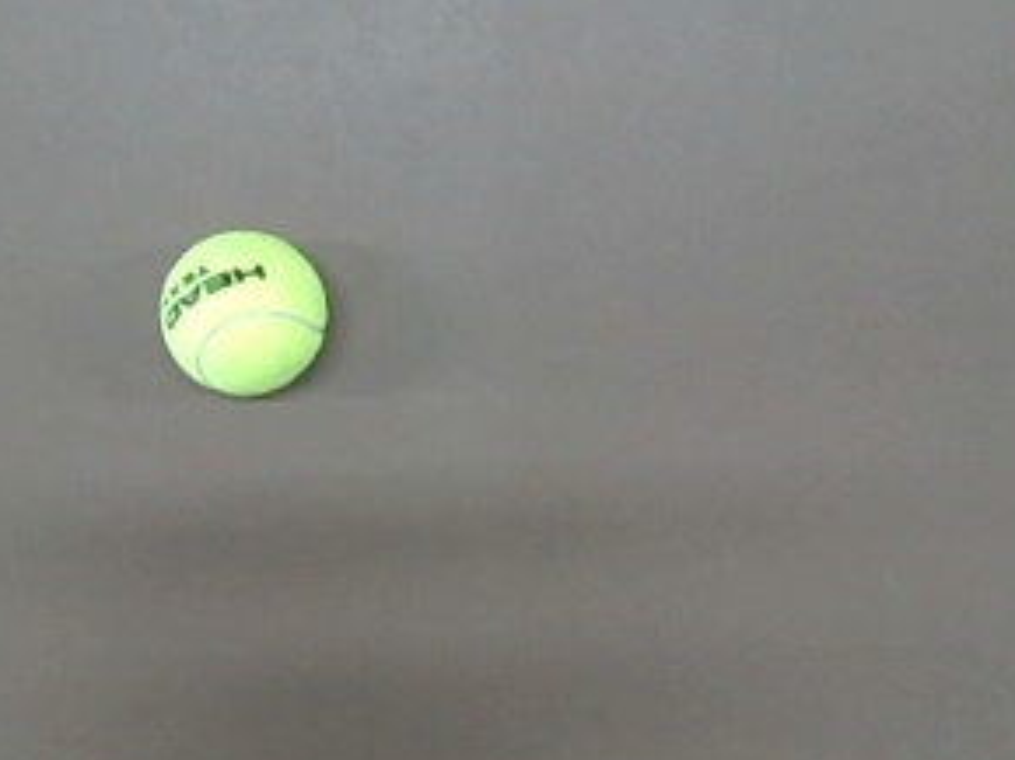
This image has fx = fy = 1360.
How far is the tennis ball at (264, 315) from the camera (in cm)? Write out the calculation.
Physical size: about 6.7 cm
Endpoints: (159, 315), (330, 315)
Apparent size = 330 - 159 = 171 px
Distance = focal length * physical size / apparent size = 1360 * 6.7 / 171 = 53.3 cm
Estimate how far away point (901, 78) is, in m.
0.565
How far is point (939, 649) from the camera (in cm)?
61.2
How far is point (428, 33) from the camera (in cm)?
56.0
